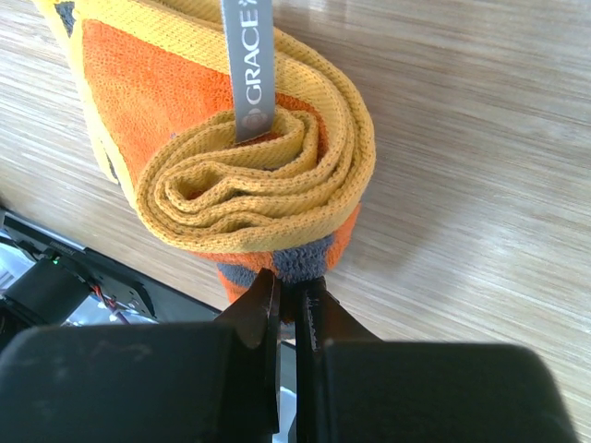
**Question:** What's the depth to pixel (x=288, y=210) in mm? Number only.
**Answer:** 91

**Question:** What is the depth value of pixel (x=575, y=125) in mm? Number only.
**Answer:** 95

**Question:** Is the distance from the camera to pixel (x=1, y=132) smaller than the distance from the camera to pixel (x=158, y=426)?
**Answer:** No

**Question:** Work out how far pixel (x=128, y=46) is from pixel (x=385, y=190). Answer in mm. Number only.
**Answer:** 101

